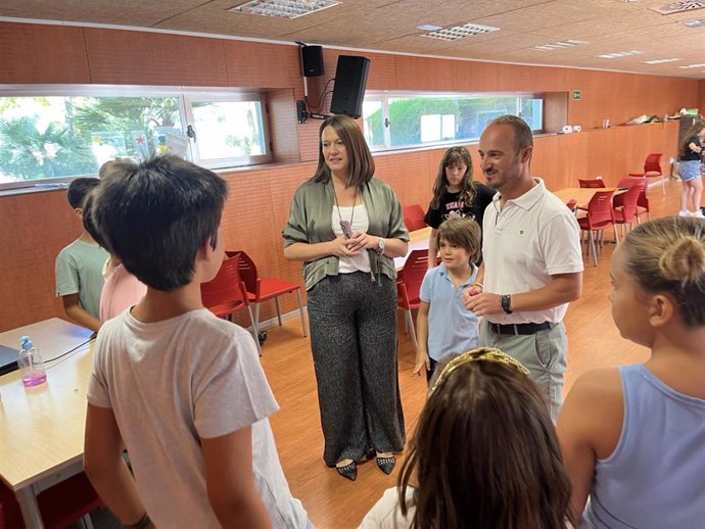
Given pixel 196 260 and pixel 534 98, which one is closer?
pixel 196 260

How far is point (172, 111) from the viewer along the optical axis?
4.33 meters

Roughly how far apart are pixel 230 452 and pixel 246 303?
3163 millimetres

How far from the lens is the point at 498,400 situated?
0.71 m

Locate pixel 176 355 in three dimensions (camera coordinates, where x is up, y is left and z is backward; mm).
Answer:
(-169, 326, -895)

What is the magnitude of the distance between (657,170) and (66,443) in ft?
41.2

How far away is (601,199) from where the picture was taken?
6191 millimetres

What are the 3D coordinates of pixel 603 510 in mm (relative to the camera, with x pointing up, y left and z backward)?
(-499, -510, -981)

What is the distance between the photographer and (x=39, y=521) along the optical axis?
153 cm

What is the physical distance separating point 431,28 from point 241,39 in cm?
182

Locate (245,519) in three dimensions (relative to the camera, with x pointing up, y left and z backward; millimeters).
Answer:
(-482, 202, -914)

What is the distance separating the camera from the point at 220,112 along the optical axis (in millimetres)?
4672

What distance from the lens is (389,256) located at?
2355mm

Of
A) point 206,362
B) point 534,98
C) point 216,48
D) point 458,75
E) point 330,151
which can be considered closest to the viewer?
point 206,362

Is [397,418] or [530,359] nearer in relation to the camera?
[530,359]

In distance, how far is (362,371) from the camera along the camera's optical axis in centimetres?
245

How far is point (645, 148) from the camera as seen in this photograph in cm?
1198

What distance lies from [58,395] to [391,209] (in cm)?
162

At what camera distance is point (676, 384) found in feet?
2.82

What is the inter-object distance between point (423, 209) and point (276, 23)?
300 centimetres

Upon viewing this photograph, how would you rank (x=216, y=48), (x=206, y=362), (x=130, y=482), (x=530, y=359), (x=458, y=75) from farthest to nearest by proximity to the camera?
1. (x=458, y=75)
2. (x=216, y=48)
3. (x=530, y=359)
4. (x=130, y=482)
5. (x=206, y=362)

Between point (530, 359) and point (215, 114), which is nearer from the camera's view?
point (530, 359)

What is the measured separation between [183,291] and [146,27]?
144 inches
